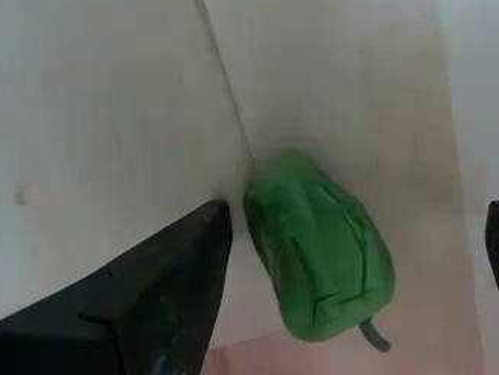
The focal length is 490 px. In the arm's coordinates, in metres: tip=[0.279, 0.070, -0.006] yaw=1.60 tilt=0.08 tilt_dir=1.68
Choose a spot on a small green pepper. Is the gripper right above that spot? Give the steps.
Small green pepper: pixel (318, 256)
Where the gripper would land: (358, 225)
Error right in the image: about -0.011 m
Error up in the image: about 0.001 m
Image right, in the arm's axes = (cos(yaw), sin(yaw)) = (cos(1.60), sin(1.60)) = (-0.029, 1.000)
Image up, in the arm's axes = (-sin(yaw), cos(yaw)) = (-1.000, -0.029)
Move = error right * image right + error up * image up = -0.011 * (-0.029, 1.000) + 0.001 * (-1.000, -0.029) = (-0.001, -0.011) m
Goal = tip + move = (0.279, 0.070) + (-0.001, -0.011) = (0.278, 0.059) m
Distance to move = sqrt((-0.001)^2 + (-0.011)^2) = 0.011 m
Lined up (within 0.02 m)? 0.011 < 0.02, so yes
